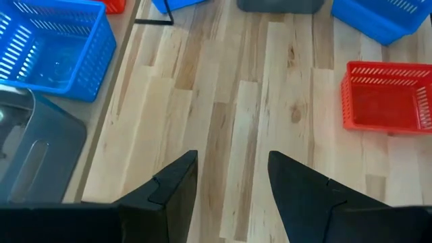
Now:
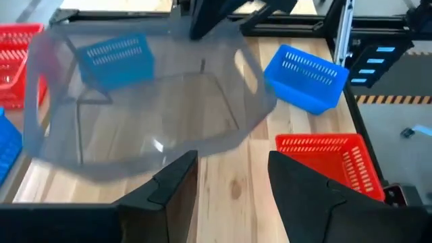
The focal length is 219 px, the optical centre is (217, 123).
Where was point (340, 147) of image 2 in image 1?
[416, 81]
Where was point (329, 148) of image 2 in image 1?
[402, 81]
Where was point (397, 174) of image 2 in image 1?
out of view
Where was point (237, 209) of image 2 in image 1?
[296, 132]
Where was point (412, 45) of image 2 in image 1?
out of view
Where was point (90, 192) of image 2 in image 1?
[160, 105]
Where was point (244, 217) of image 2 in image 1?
[302, 139]
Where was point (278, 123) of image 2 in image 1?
[346, 54]
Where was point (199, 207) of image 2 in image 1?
[259, 126]
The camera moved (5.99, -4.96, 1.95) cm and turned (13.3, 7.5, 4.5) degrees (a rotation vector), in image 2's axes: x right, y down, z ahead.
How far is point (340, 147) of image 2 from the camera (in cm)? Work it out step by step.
Same point in image 1: (416, 81)
Lens distortion: small
Corrected for the turn = (416, 81) rotated by (-13.3, -7.5, -4.5) degrees = (364, 121)
Parallax in y = 121 - 147 = -26 px
Pixels from centre = 121 - 123 = -2 px
Depth = (focal length · move down - pixels from centre · move ahead) / parallax = (219 · (-4.96) - (-2) · 1.95) / (-26) = (-1086.24 - (-3.9)) / (-26) = -1082.34 / (-26) = 41.6 cm
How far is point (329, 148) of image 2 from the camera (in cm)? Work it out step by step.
Same point in image 1: (402, 81)
Lens distortion: small
Corrected for the turn = (402, 81) rotated by (-13.3, -7.5, -4.5) degrees = (353, 122)
Parallax in y = 122 - 148 = -26 px
Pixels from centre = 122 - 123 = -1 px
Depth = (focal length · move down - pixels from centre · move ahead) / parallax = (219 · (-4.96) - (-1) · 1.95) / (-26) = (-1086.24 - (-1.95)) / (-26) = -1084.29 / (-26) = 41.7 cm
